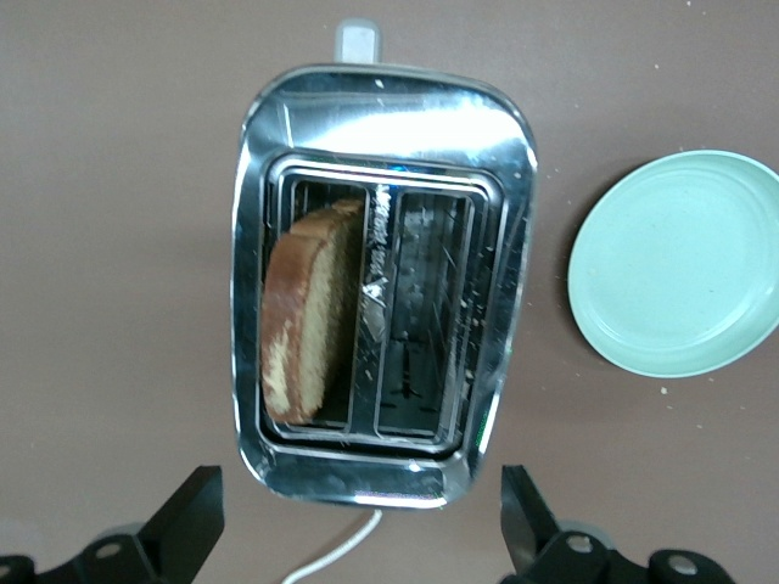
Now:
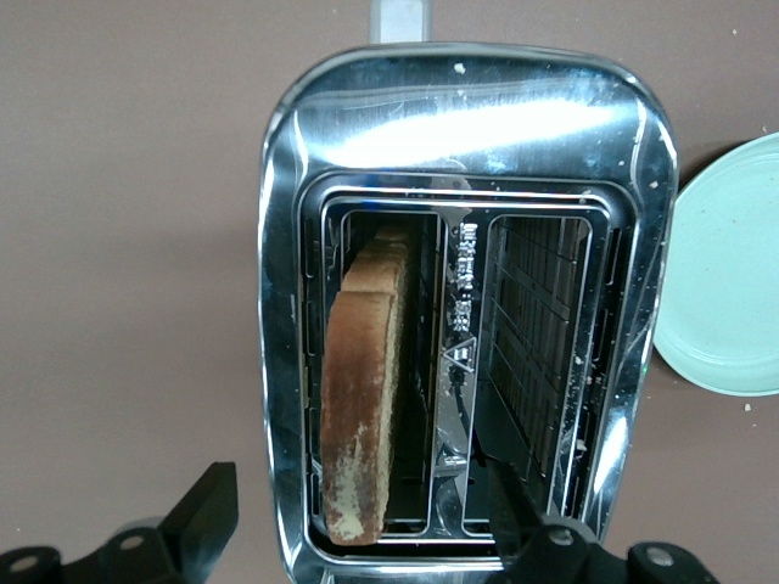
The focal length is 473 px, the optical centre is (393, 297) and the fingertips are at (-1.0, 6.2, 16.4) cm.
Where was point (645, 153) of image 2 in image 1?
[510, 152]
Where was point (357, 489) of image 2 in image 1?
[284, 369]
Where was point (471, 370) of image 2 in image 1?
[384, 306]
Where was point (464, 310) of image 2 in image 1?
[378, 258]
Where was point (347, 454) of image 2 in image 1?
[277, 341]
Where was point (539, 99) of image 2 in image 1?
[434, 108]
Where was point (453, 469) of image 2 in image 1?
[369, 381]
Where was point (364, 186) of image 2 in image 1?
[311, 163]
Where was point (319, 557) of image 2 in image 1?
[265, 443]
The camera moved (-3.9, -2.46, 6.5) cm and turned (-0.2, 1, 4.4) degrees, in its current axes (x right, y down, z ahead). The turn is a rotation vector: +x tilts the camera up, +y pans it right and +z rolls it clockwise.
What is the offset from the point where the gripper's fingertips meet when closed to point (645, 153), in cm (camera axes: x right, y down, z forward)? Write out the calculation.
Match in image 1: (510, 152)
Lens distortion: small
Without the rotation = (510, 152) rotated by (0.2, -1, -4.4) degrees = (490, 143)
Shift in x = 490 - 645 = -155 px
Pixels from centre = 490 - 393 = 97 px
Depth = (focal length * move right - pixels from centre * move ahead) / shift = (473 * (-3.9) - 97 * 6.5) / (-155) = (-1844.7 - 630.5) / (-155) = -2475.2 / (-155) = 16.0 cm
Right of the camera = (x - centre x) * depth / focal length = (645 - 393) * 16.0 / 473 = 8.5 cm
Down from the camera = (y - centre y) * depth / focal length = (153 - 297) * 16.0 / 473 = -4.9 cm
Offset = (right, down, depth) - fingertips = (8.5, -4.9, 16.0) - (-1.0, 6.2, 16.4) = (9.5, -11.1, -0.4) cm
Is that point where the fingertips would close? no
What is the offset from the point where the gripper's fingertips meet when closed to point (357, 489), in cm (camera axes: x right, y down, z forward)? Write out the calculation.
Match in image 1: (284, 369)
Lens distortion: small
Without the rotation = (284, 369) rotated by (0.2, -1, -4.4) degrees = (281, 376)
Shift in y = 376 - 489 = -113 px
Pixels from centre = 376 - 297 = 79 px
Depth = (focal length * move down - pixels from centre * move ahead) / shift = (473 * (-2.46) - 79 * 6.5) / (-113) = (-1163.58 - 513.5) / (-113) = -1677.08 / (-113) = 14.8 cm
Right of the camera = (x - centre x) * depth / focal length = (357 - 393) * 14.8 / 473 = -1.1 cm
Down from the camera = (y - centre y) * depth / focal length = (489 - 297) * 14.8 / 473 = 6.0 cm
Offset = (right, down, depth) - fingertips = (-1.1, 6.0, 14.8) - (-1.0, 6.2, 16.4) = (-0.1, -0.2, -1.6) cm
Is that point where the fingertips would close? yes
